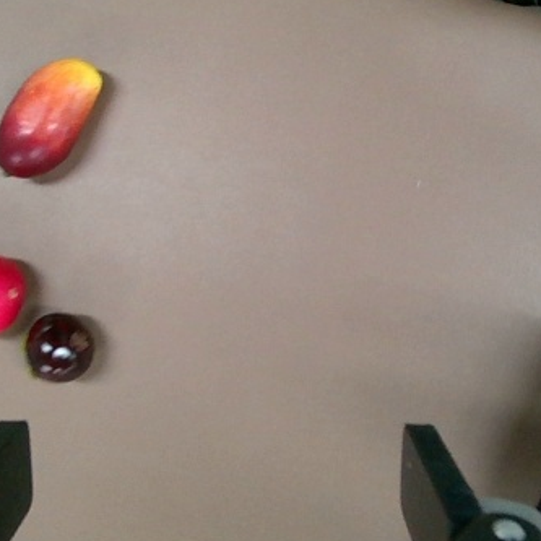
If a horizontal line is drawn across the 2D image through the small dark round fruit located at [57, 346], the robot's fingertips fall below it.
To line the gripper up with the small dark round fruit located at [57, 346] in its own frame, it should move 15.9 cm to the left and 8.0 cm down.
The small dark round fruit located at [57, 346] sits 40.6 cm from the gripper's fingertips.
